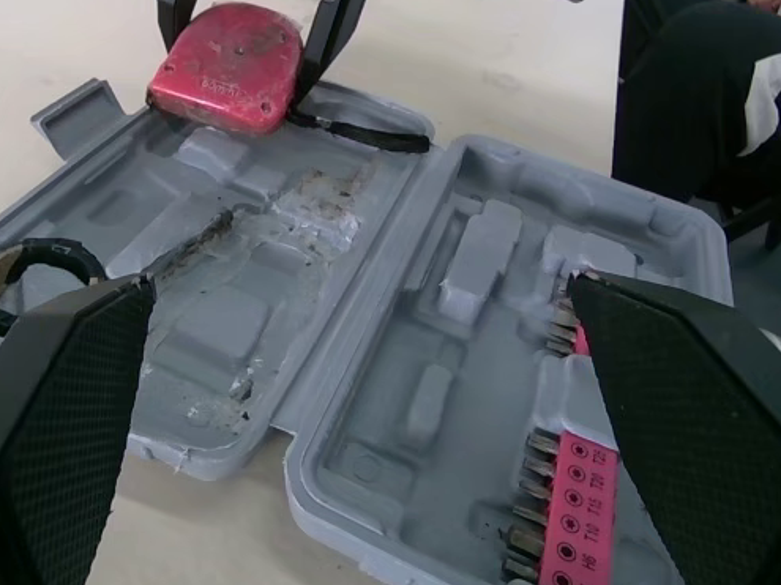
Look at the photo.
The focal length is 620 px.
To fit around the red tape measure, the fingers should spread 5.5 centimeters.
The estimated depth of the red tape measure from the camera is 26.4 centimeters.
